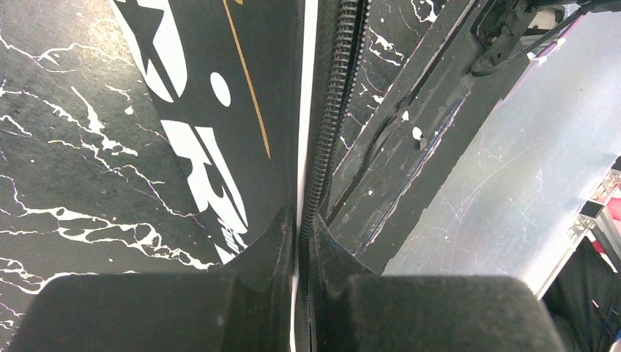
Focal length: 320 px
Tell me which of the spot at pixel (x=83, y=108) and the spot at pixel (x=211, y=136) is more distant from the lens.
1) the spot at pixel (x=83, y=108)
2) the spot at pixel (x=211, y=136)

2)

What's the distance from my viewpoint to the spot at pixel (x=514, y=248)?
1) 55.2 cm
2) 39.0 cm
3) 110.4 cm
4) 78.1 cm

1)

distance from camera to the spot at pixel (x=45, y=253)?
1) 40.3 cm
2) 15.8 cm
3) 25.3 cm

3)

